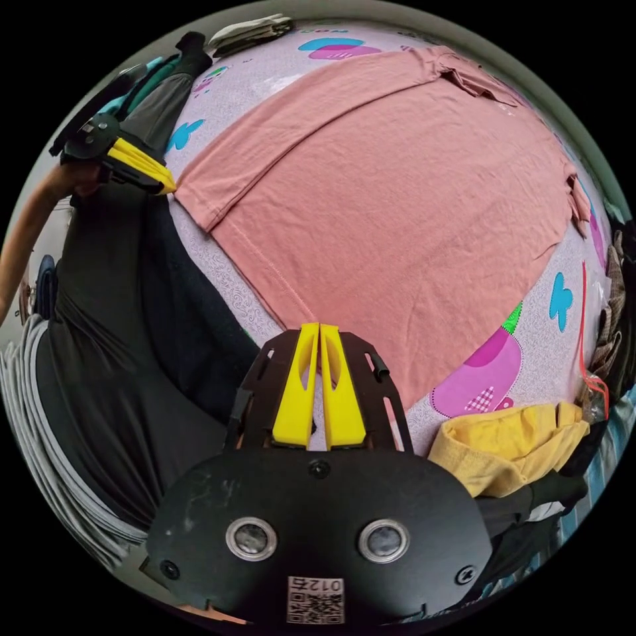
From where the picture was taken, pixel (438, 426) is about 19 cm away.
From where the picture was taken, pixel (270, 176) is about 17 cm away.
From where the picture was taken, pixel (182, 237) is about 20 cm away.
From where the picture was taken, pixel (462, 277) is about 15 cm away.
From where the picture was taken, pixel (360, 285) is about 17 cm away.
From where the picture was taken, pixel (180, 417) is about 19 cm away.
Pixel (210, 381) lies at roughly 22 cm from the camera.
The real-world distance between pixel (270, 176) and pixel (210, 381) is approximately 27 cm.
